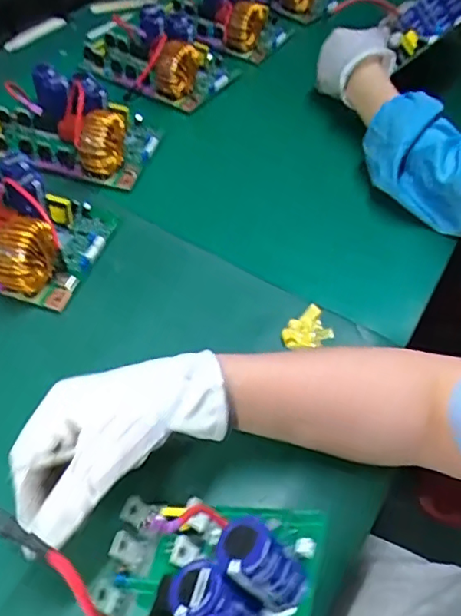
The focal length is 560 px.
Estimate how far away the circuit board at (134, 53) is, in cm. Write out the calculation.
Edge pixels: (106, 32), (230, 83)
Real size ≈ 18.6 cm
Size in pixels = √((230 - 106)² + (83 - 32)²) = 134 px
Distance from the camera = focal length × real size / size in pixels = 560 × 18.6 / 134 = 77.7 cm
